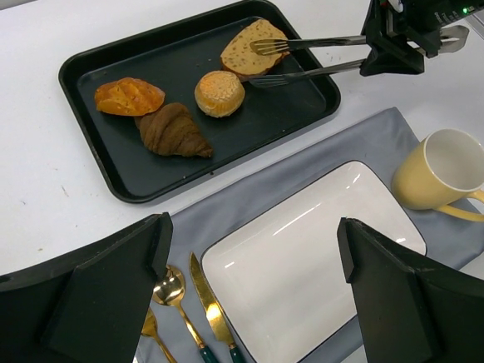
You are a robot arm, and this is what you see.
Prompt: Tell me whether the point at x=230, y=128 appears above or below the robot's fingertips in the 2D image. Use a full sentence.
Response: The point at x=230, y=128 appears above the robot's fingertips in the 2D image.

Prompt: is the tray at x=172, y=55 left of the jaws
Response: Yes.

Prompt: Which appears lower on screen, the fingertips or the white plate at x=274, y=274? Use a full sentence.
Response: In the shot, the white plate at x=274, y=274 appears lower than the fingertips.

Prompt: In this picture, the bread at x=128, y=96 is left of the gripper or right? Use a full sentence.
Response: The bread at x=128, y=96 is positioned to the gripper's left.

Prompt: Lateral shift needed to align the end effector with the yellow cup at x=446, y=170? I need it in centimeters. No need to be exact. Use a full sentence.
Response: For the fingers to line up with the yellow cup at x=446, y=170, the hand should shift 23 centimeters right.

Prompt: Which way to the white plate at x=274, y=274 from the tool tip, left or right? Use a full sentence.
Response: To reach the white plate at x=274, y=274, the hand has to go right.

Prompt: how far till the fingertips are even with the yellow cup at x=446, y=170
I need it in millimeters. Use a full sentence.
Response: The gripper's remaining advance to be level with the yellow cup at x=446, y=170 is 199 millimeters.

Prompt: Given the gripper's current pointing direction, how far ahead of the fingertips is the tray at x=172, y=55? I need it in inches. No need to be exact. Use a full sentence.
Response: The gripper's remaining advance to be level with the tray at x=172, y=55 is 15 inches.

